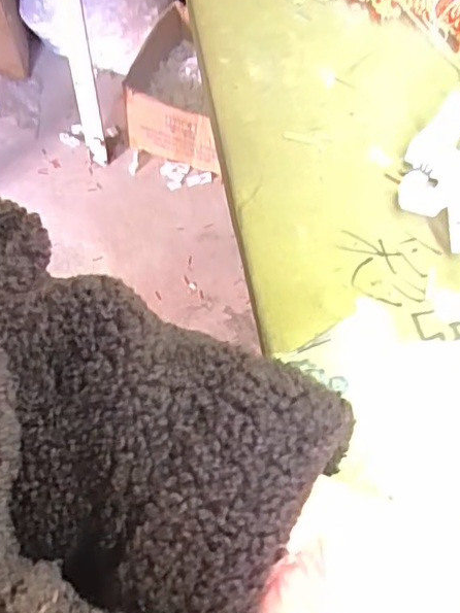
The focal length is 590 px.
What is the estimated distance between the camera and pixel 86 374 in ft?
0.744

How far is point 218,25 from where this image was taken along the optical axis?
43.1 centimetres

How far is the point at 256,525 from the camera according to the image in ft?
0.631

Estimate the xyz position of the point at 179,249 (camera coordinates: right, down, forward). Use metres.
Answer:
(-0.106, -0.122, 1.296)

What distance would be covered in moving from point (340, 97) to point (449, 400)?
0.222 meters

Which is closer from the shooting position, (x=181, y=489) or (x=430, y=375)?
(x=181, y=489)

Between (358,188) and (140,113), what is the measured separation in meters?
1.073

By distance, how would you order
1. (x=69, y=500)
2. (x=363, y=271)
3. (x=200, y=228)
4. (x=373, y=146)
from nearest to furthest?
(x=69, y=500) → (x=363, y=271) → (x=373, y=146) → (x=200, y=228)

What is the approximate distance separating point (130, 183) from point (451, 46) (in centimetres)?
100.6

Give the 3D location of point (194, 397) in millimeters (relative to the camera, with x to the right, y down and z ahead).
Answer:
(-13, 34, 221)

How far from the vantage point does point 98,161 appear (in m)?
1.364

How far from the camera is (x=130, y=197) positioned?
1356 millimetres

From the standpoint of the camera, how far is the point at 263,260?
1.068ft

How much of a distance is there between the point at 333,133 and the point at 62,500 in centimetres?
27.4

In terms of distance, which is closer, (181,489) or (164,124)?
(181,489)

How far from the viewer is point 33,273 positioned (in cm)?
27.2

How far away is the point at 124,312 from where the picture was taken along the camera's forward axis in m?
0.240

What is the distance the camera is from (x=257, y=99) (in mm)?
390

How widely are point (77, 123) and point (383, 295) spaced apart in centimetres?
123.7

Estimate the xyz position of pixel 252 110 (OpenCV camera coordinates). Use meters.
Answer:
(0.015, -0.125, 0.382)

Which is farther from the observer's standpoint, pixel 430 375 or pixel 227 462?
pixel 430 375

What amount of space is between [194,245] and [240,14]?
853mm

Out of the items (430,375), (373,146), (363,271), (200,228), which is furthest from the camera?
(200,228)
